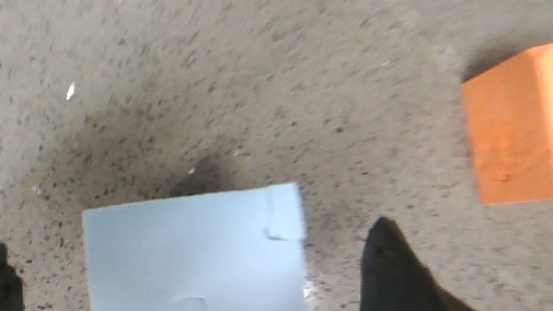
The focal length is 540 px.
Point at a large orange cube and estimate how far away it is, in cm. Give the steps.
Position in the image: (508, 100)
Opposite edges: (508, 59), (508, 202)
Size in pixels = 202 - 59 = 143 px
True size ~ 6.4 cm
Depth = focal length * true size / size in pixels = 540 * 6.4 / 143 = 24.2 cm
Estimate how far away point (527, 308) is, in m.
0.266
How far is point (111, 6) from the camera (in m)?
0.276
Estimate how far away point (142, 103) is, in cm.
27.0
